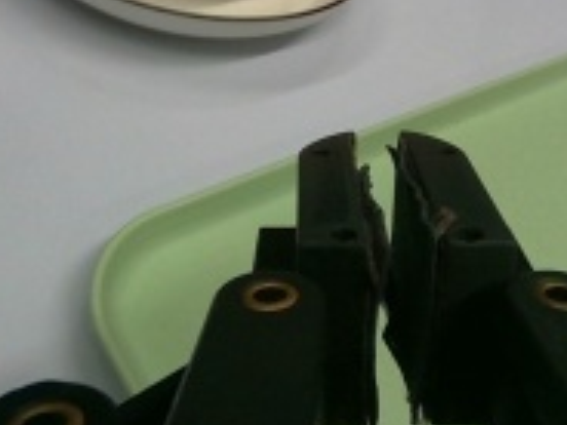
**What is the depth value of the surface at (35, 266)?
1. 8.3 inches 2. 16.4 inches**
1.

**How far away from the viewer does the surface at (53, 346) sit?
1. 7.8 inches 2. 2.1 inches 3. 4.0 inches**
1.

**The surface at (97, 155) further away than the surface at (47, 303)?
1. Yes 2. No**
1.

**Which one is more in the foreground, the surface at (29, 340) or the surface at (10, 72)?
1. the surface at (10, 72) 2. the surface at (29, 340)**
2.

